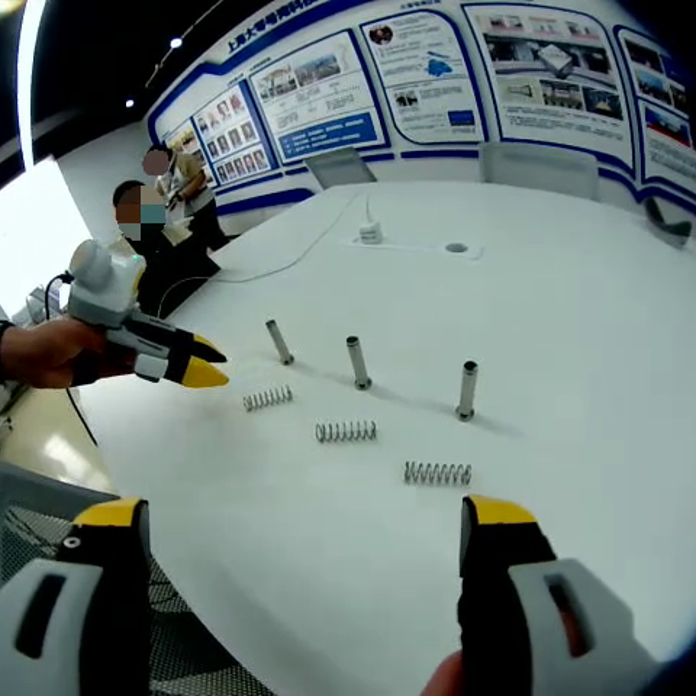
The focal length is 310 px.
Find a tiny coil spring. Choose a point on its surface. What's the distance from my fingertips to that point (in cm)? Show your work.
Where the fingertips would meet: pixel (315, 498), depth ≈ 12.5 cm
Tiny coil spring: pixel (353, 431), depth ≈ 25.6 cm
Ahead = object depth - fingertip depth = 25.6 - 12.5 = 13.1 cm
Right of the fingertips ≈ 3.6 cm
Down from the fingertips ≈ 0.1 cm
Straight-line distance = √(ahead² + right² + down²) = √(13.1² + 3.6² + 0.1²) = 13.6 cm
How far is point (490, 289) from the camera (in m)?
0.35
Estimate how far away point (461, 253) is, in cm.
43.6
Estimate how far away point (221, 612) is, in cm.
16.1
